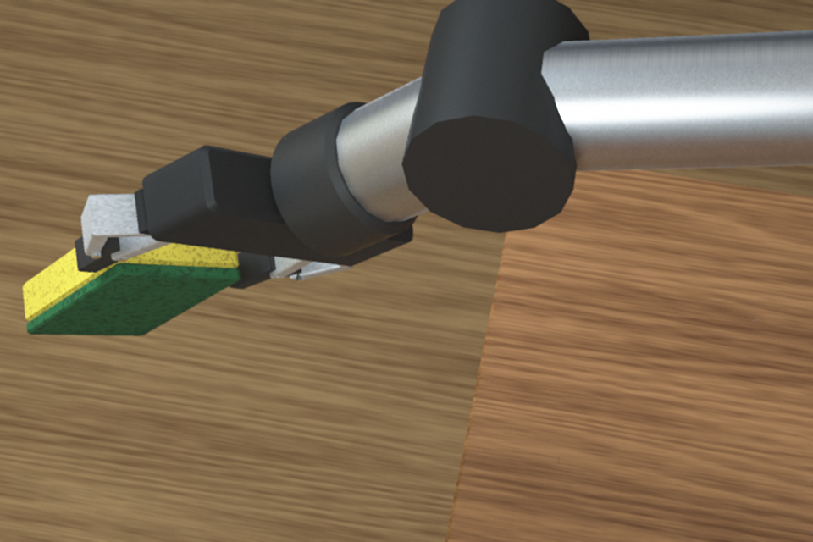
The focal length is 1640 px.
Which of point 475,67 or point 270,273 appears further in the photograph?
point 270,273

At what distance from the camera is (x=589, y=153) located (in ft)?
2.14

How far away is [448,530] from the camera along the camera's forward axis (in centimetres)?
90.0

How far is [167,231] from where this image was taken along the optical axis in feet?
2.36

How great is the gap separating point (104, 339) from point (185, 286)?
3.766ft

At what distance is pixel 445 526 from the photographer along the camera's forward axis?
1.79 meters

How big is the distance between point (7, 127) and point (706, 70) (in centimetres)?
163.4

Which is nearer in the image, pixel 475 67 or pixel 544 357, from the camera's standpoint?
pixel 475 67

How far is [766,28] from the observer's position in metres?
2.28

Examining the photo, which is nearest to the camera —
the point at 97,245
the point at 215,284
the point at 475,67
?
the point at 475,67

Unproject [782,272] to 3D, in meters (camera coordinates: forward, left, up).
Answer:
(1.016, -0.233, -0.001)

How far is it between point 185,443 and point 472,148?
125.5 cm

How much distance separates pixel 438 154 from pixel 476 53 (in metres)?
0.04

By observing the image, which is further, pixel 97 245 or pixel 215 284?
pixel 215 284

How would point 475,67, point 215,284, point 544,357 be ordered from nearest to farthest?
point 475,67 < point 215,284 < point 544,357

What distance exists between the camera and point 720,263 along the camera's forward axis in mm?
1019

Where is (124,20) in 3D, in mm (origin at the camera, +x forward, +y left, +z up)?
(2262, 390, 346)

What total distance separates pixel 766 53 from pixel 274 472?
49.81 inches

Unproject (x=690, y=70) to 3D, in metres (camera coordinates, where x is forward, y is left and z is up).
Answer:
(0.635, -0.110, 0.078)

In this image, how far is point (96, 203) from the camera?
2.392 feet

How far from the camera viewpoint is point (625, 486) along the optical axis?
36.17 inches

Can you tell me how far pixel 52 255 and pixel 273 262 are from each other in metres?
1.23

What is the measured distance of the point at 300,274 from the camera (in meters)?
0.84
